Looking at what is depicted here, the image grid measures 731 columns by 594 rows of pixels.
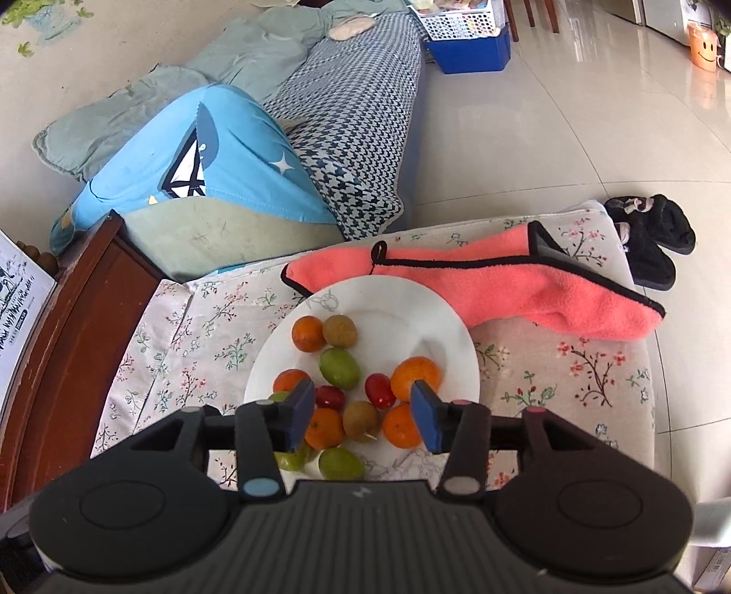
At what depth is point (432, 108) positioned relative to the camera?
3.853 ft

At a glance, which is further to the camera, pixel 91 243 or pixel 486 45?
pixel 486 45

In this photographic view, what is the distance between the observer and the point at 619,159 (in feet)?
2.158

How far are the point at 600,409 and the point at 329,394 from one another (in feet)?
0.643

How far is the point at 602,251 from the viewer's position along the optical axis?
24.0cm

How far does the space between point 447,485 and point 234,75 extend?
1.164 m

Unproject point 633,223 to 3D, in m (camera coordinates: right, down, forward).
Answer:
(0.516, -0.159, 0.473)

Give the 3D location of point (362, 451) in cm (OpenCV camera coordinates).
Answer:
(0.1, 10.3, 22.9)

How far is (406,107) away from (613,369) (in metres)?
0.882

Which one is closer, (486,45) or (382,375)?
(382,375)

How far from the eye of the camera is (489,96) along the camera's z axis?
107.4 centimetres

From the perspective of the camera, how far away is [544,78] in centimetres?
102.1

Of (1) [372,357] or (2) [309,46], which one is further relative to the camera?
(2) [309,46]

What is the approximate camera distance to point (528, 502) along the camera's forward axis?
48mm

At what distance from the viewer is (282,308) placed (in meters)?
0.364

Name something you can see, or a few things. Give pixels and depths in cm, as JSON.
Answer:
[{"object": "white plate", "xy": [411, 311], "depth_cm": 26.3}, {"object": "pink towel", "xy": [525, 278], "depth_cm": 21.2}]

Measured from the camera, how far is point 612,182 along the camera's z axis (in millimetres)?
633

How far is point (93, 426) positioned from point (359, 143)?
0.615 m
